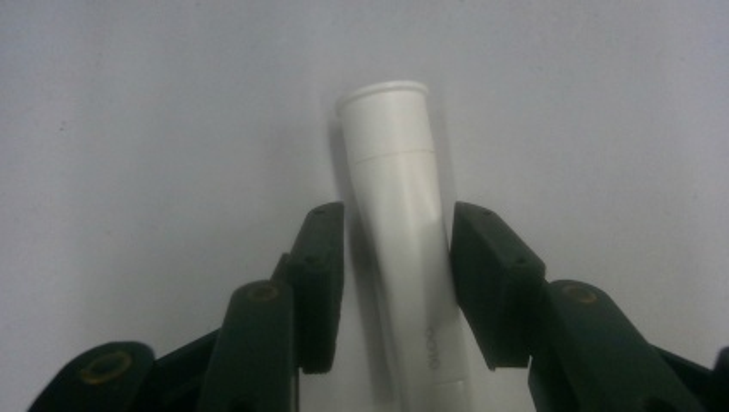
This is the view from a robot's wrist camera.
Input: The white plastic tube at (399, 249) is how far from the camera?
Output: 96 millimetres
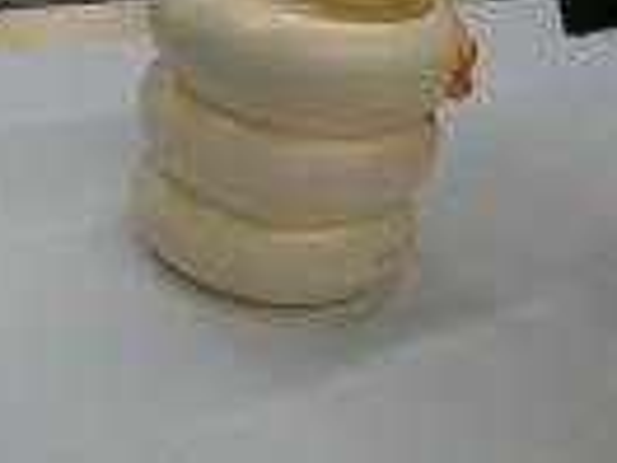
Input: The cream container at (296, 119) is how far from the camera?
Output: 302 millimetres
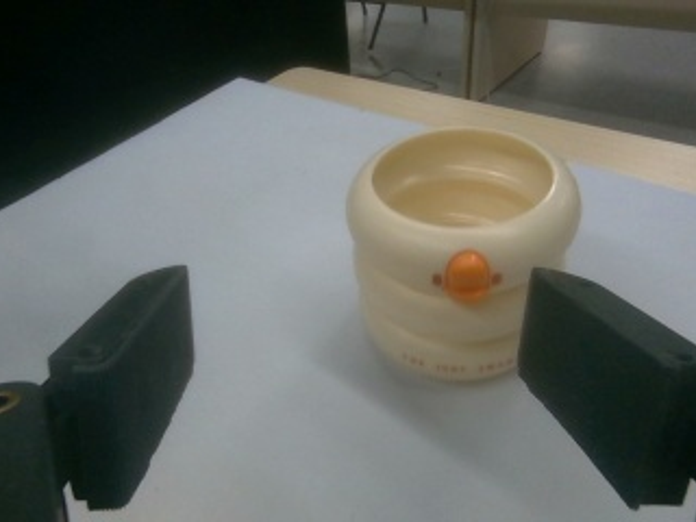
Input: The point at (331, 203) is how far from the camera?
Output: 378 millimetres
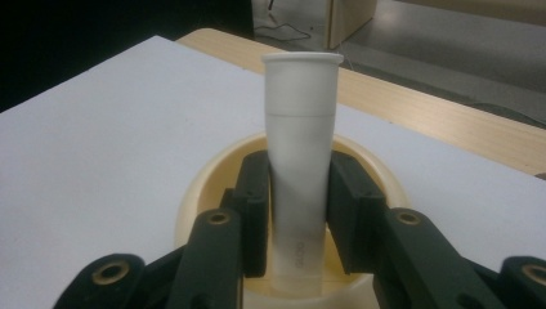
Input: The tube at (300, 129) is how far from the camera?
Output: 76 millimetres
